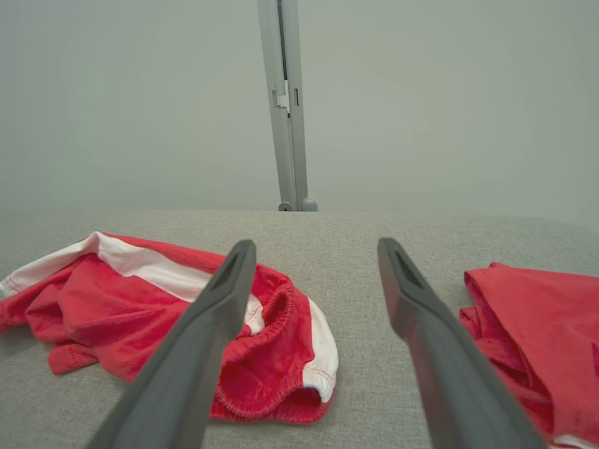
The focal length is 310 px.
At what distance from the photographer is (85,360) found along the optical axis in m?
0.243

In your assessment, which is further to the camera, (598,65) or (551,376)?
(598,65)

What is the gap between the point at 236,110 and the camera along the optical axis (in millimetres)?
689

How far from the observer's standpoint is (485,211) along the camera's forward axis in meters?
0.710

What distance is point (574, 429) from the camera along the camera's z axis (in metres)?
0.151

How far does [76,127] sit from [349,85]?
689mm

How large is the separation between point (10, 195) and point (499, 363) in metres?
1.280

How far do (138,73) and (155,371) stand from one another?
2.611 ft

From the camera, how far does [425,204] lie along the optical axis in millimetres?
728

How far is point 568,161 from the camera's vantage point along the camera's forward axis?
61.9 centimetres

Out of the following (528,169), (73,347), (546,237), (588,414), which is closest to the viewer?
(588,414)

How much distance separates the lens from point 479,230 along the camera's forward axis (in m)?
0.395

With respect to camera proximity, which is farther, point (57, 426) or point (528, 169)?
point (528, 169)

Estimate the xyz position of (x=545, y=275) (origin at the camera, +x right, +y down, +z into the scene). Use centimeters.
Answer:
(21.4, 4.5, 26.1)

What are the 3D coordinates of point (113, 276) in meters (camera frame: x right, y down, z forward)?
(-0.161, 0.045, 0.267)

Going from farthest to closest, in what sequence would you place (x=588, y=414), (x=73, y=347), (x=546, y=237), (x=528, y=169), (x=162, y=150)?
(x=162, y=150)
(x=528, y=169)
(x=546, y=237)
(x=73, y=347)
(x=588, y=414)

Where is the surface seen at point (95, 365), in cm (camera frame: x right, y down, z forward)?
(-16.4, 11.4, 24.5)

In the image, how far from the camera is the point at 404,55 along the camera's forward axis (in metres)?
0.586

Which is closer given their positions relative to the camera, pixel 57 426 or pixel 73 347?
pixel 57 426

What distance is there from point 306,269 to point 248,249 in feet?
0.768

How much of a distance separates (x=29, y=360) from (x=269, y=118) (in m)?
0.580

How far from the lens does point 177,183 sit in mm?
809

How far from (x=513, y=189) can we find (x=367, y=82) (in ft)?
1.320
